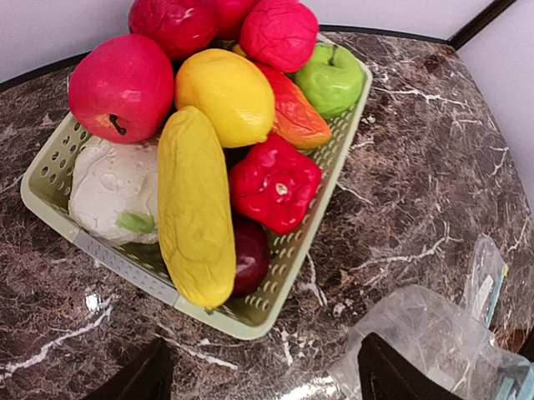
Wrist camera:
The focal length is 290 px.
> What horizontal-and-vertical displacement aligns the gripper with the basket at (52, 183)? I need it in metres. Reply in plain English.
Slide 0.173 meters left and 0.022 meters up.
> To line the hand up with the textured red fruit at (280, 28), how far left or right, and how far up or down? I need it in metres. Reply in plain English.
0.013 meters right and 0.130 meters up to line up with the textured red fruit at (280, 28).
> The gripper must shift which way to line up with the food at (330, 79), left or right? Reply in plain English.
Right, no doubt.
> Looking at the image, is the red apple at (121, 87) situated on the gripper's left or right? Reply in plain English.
Looks like left.
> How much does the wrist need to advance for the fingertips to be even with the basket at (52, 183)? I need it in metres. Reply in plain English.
About 0.118 meters, forward only.
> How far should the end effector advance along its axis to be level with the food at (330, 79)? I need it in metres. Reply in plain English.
The food at (330, 79): 0.200 meters.
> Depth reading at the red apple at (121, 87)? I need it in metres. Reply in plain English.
It's roughly 0.146 meters from the lens.
